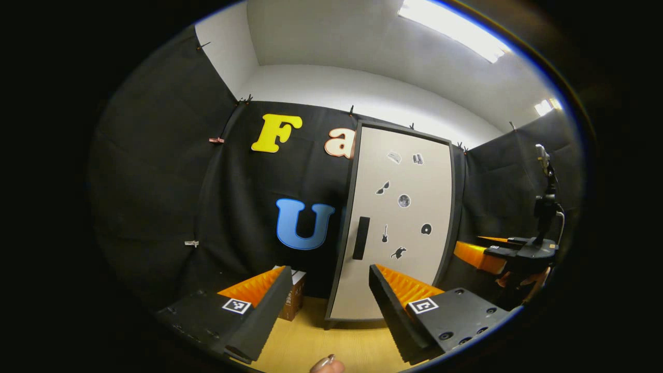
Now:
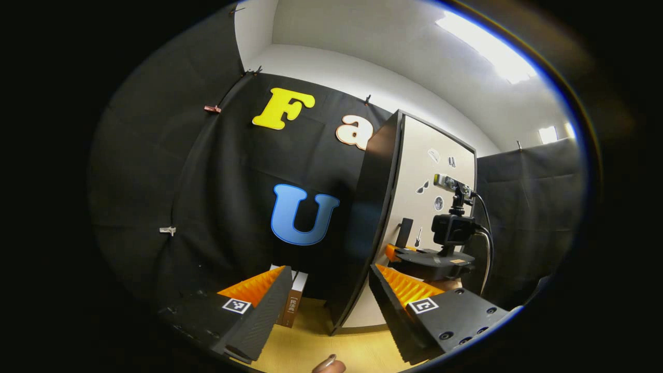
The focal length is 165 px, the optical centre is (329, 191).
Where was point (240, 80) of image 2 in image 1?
[235, 110]
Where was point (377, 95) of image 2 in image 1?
[365, 104]
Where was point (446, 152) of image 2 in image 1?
[410, 151]
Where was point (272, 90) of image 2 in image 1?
[264, 116]
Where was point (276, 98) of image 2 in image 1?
[268, 124]
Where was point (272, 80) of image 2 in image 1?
[262, 107]
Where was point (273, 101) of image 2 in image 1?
[266, 127]
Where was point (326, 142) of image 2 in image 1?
[316, 157]
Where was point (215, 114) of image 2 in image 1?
[219, 144]
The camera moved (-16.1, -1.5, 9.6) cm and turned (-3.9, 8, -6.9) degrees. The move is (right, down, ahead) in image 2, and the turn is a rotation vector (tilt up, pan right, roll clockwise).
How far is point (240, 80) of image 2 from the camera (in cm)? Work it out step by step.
Same point in image 1: (235, 110)
Lens distortion: too large to triangulate
Depth by eye ≈ 68.5 cm
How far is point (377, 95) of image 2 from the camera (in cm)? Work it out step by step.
Same point in image 1: (365, 104)
Lens distortion: too large to triangulate
Depth by eye ≈ 118.7 cm
